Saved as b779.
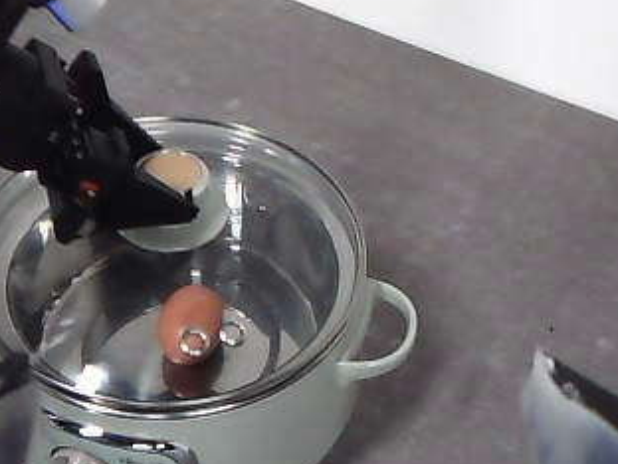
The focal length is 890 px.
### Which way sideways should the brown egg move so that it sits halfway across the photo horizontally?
right

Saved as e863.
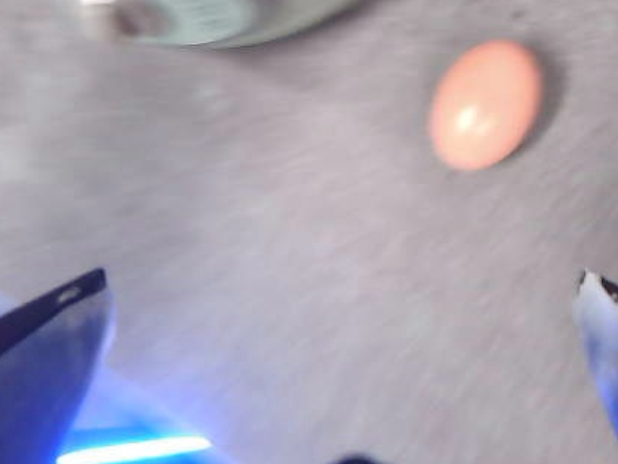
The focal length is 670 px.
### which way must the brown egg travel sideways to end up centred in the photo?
left

